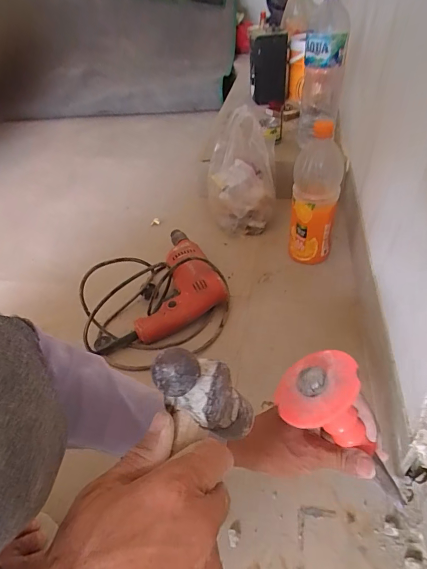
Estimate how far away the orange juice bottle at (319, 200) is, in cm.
68.5
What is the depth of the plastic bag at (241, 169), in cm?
80.4
